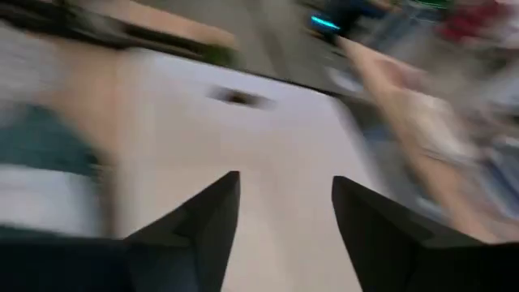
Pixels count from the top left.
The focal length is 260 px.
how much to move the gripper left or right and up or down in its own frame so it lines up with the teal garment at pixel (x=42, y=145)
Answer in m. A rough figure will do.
Left: 0.27 m, down: 0.05 m
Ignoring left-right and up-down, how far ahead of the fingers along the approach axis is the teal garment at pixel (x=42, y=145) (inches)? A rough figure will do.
8 in
